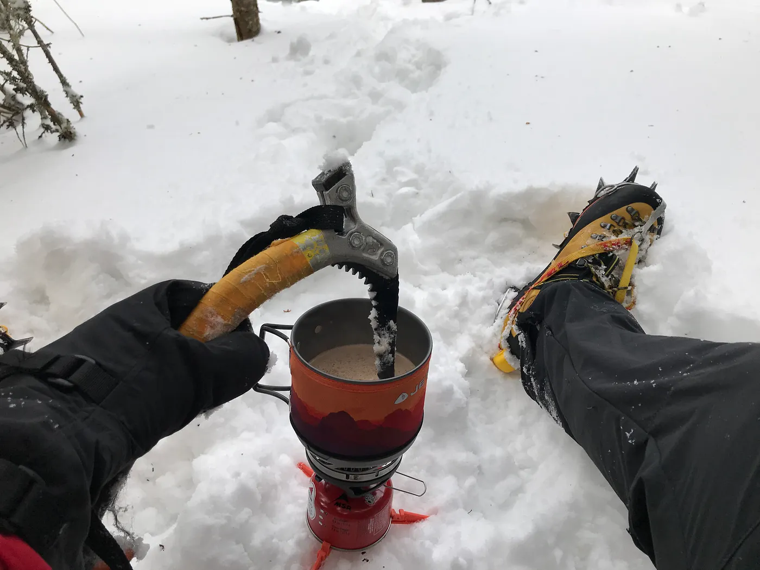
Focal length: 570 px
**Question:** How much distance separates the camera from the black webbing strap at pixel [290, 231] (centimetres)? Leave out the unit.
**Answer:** 47.3

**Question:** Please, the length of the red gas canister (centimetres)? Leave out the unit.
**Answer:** 8.7

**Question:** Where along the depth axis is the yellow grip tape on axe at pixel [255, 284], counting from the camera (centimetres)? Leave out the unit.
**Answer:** 45.7

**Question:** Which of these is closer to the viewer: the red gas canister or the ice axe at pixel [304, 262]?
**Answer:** ice axe

